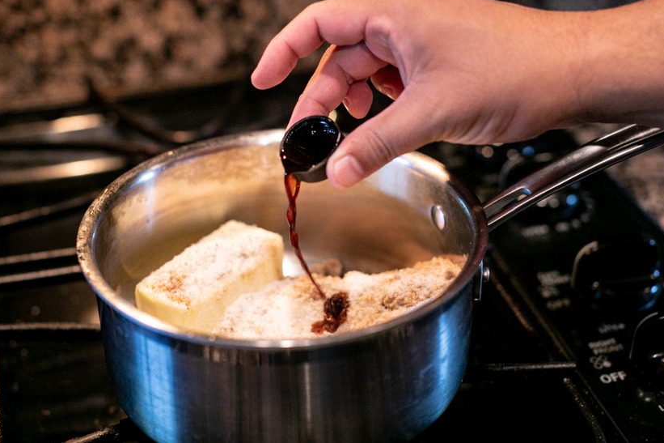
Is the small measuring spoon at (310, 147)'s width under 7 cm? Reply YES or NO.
YES
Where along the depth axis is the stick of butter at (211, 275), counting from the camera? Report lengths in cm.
Roughly 39.7 cm.
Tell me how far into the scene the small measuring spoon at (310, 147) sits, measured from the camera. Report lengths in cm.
37.8 cm.
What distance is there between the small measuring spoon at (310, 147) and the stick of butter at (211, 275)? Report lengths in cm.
About 7.4 cm apart.
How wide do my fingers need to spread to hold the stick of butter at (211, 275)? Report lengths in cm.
roughly 3.2 cm
